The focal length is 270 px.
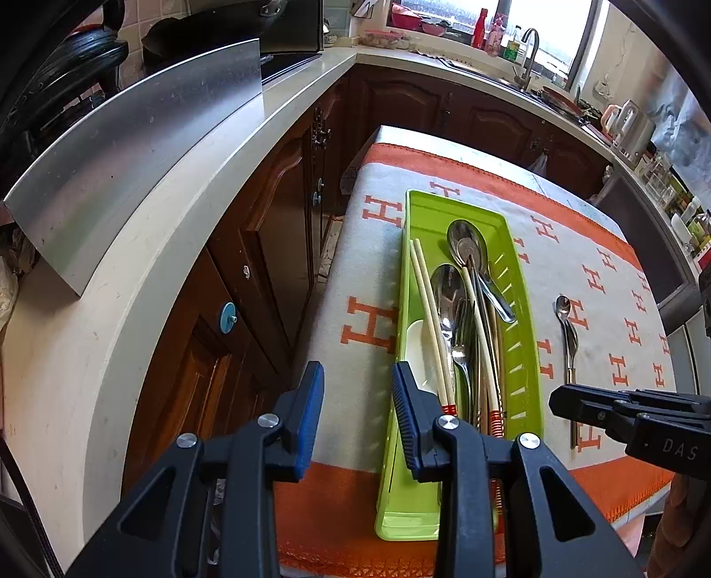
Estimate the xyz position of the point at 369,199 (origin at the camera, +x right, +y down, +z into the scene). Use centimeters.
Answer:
(2.0, -12.4, 31.8)

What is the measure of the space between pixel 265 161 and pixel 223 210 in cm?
14.2

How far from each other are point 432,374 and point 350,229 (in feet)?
0.572

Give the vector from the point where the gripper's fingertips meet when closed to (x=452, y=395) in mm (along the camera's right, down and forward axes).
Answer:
(75, 36, 59)

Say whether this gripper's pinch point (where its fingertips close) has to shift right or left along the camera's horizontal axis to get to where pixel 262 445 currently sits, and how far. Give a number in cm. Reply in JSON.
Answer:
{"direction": "left", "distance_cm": 2.7}

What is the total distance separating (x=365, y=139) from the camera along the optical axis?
2.875ft

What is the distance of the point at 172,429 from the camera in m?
0.196

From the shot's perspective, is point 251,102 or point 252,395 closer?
point 251,102

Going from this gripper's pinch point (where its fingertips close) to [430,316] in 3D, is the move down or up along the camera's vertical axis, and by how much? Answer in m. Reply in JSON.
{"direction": "up", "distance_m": 0.022}

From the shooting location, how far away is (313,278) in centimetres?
82.3

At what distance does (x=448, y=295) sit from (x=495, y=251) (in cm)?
10.0

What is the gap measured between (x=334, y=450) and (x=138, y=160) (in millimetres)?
264

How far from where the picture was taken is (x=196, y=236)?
171 millimetres

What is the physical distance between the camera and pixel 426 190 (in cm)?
34.5

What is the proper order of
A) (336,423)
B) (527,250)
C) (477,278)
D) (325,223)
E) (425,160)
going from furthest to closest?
(325,223) > (425,160) > (527,250) > (477,278) > (336,423)

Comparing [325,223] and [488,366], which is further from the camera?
[325,223]

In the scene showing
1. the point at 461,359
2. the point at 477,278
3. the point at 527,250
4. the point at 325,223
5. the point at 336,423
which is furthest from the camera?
the point at 325,223

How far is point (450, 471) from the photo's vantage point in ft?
0.204

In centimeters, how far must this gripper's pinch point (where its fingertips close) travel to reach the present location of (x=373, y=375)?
8.4

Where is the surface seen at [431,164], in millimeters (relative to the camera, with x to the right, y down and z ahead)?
(124, -219, 385)

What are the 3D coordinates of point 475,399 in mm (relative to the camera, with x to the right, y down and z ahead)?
(98, 79, 194)

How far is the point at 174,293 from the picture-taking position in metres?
0.156

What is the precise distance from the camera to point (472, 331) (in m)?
0.222

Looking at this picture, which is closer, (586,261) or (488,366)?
(488,366)

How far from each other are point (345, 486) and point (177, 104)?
334 millimetres

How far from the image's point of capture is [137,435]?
139 mm

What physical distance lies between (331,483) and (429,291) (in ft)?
0.560
